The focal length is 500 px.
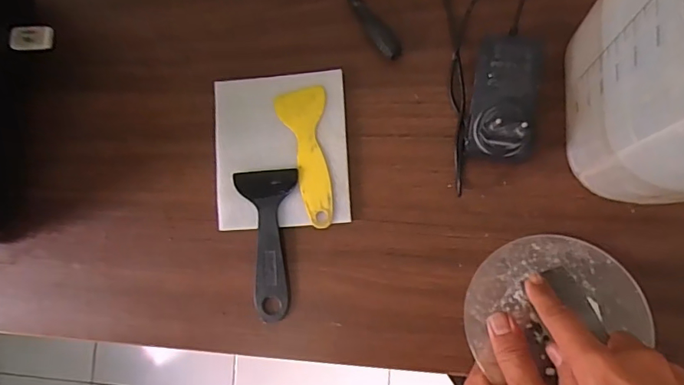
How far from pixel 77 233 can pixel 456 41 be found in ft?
1.29

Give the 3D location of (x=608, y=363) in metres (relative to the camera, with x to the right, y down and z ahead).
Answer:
(0.161, 0.104, 0.300)

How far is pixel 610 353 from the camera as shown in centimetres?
30.7

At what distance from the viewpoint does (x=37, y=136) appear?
1.548 ft

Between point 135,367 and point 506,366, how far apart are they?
1188mm

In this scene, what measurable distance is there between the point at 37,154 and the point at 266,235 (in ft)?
0.78

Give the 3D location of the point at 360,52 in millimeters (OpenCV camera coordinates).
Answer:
(16, -125, 442)

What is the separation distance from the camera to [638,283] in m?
0.39

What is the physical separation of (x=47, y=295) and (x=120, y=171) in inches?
5.50

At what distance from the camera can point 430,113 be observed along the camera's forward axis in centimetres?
43.3

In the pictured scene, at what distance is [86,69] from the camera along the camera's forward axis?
470 millimetres

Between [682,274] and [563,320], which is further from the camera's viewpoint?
[682,274]

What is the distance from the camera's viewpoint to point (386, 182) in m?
0.43

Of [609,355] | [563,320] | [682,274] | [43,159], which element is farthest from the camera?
[43,159]

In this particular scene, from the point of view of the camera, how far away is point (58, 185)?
0.47m

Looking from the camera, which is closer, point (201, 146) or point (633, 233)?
point (633, 233)

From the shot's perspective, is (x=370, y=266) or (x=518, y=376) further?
(x=370, y=266)

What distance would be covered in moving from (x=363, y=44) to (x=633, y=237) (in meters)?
0.28

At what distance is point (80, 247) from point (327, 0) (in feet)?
1.06

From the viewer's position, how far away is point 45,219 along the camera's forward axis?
18.56 inches

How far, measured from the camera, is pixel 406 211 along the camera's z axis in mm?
429

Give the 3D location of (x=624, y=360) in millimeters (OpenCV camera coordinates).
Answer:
(173, 102, 303)

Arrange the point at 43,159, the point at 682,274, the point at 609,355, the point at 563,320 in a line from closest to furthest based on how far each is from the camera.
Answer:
the point at 609,355 < the point at 563,320 < the point at 682,274 < the point at 43,159
